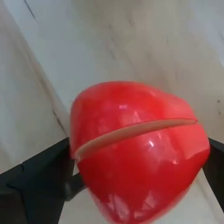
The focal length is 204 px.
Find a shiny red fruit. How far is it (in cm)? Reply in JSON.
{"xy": [137, 158], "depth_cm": 6.6}
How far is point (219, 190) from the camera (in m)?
0.093
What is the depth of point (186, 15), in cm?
11.3
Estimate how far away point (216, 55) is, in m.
0.113
